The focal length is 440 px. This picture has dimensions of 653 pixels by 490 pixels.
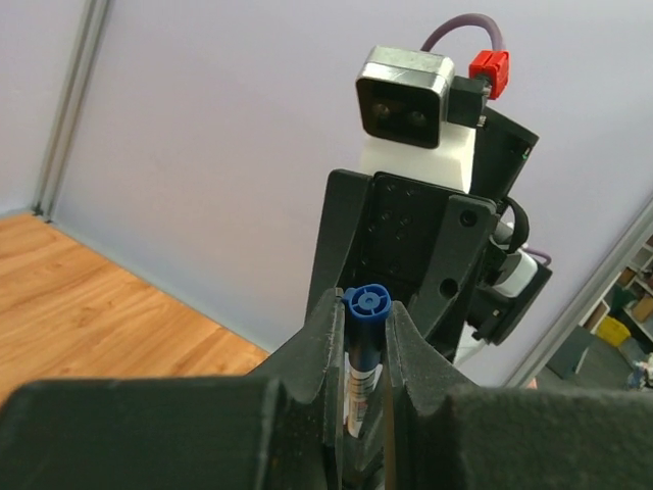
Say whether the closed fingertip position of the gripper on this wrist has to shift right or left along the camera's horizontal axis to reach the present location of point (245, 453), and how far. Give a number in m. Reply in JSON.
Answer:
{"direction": "left", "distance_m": 0.019}

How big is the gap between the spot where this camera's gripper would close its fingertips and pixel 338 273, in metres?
0.059

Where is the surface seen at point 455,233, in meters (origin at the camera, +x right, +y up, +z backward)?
(0.059, 0.005, -0.197)

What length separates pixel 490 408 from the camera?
3.2cm

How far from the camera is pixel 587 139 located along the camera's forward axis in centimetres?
68.7

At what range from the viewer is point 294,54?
2.563ft

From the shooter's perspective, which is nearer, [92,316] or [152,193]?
[92,316]

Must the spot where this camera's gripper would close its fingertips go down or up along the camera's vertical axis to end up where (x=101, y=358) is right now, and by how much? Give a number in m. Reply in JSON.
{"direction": "down", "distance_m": 0.151}

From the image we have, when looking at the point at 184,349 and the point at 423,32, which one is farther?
the point at 184,349

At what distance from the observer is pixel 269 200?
0.867 metres

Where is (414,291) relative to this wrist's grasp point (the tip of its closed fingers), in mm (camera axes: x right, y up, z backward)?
(32, -4, -73)

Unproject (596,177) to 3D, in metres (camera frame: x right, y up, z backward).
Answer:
(0.453, 0.114, -0.698)

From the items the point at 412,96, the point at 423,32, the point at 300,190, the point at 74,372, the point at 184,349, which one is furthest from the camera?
the point at 300,190

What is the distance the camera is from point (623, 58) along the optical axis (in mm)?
645

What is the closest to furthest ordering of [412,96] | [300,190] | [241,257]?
[412,96]
[300,190]
[241,257]

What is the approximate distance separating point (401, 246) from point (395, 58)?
0.089 metres

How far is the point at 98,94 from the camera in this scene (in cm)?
89.3

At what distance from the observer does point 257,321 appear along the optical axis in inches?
37.17

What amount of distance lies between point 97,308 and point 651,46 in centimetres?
98.7

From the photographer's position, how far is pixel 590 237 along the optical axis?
2.378 ft

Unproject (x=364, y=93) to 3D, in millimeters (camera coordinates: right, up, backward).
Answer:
(18, 71, -207)

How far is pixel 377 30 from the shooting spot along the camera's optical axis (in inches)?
28.94

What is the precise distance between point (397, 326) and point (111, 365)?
0.688m

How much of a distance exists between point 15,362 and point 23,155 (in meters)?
0.444

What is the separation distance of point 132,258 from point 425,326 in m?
0.910

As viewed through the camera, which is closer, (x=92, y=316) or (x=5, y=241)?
(x=92, y=316)

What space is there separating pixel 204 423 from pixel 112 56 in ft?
3.247
